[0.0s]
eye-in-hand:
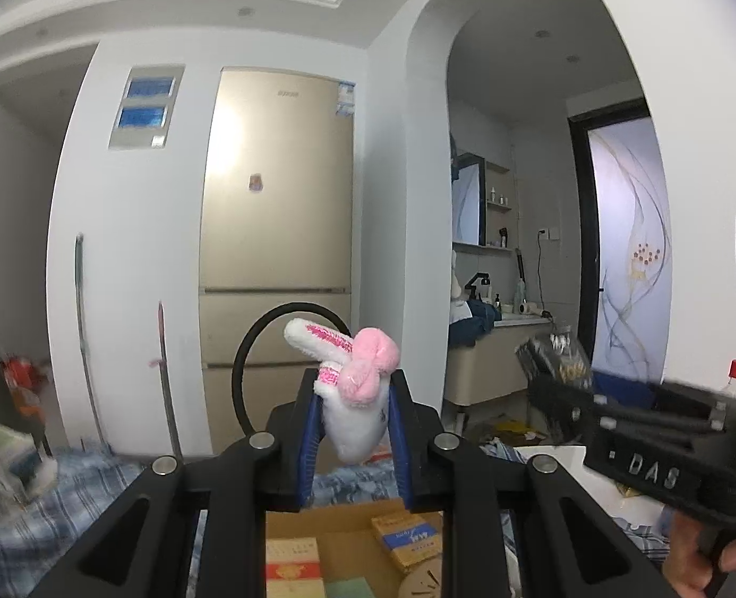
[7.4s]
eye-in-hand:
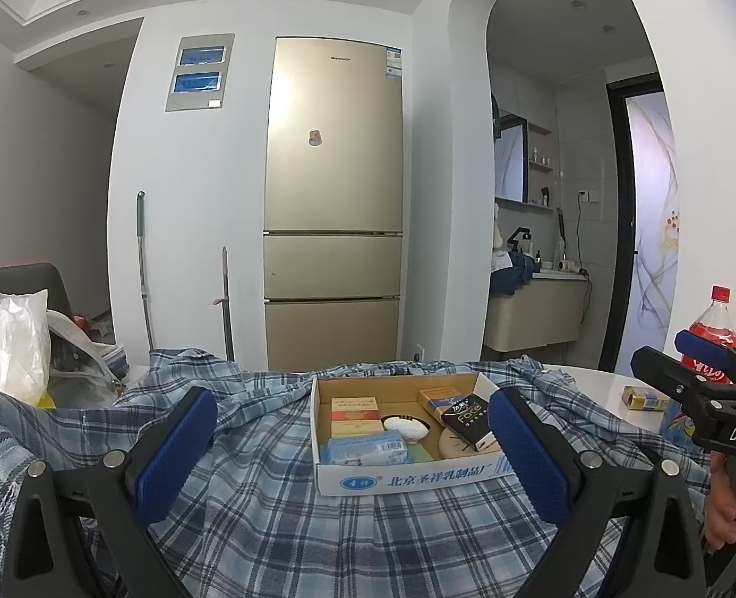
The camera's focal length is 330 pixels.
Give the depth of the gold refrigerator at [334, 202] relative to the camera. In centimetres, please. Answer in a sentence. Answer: The depth is 115.3 centimeters.
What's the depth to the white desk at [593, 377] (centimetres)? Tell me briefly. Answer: 51.4 centimeters or so.
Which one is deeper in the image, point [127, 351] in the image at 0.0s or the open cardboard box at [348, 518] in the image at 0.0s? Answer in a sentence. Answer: It would be point [127, 351] in the image at 0.0s.
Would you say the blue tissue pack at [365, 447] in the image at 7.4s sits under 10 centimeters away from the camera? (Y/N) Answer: N.
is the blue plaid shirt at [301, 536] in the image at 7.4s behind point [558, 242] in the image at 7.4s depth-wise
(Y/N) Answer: N.
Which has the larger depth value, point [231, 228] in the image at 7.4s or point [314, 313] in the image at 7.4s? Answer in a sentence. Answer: I'd go with point [231, 228] in the image at 7.4s.
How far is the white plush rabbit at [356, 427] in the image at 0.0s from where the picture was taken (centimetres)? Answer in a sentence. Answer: It's roughly 10.5 centimeters from the lens.
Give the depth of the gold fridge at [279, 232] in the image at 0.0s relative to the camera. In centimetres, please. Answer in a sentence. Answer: It's 103.2 centimeters away.
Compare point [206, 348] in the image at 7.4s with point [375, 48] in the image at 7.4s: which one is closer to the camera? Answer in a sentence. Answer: Point [375, 48] in the image at 7.4s is closer to the camera.
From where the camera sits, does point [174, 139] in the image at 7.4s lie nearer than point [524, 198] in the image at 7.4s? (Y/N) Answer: Y.
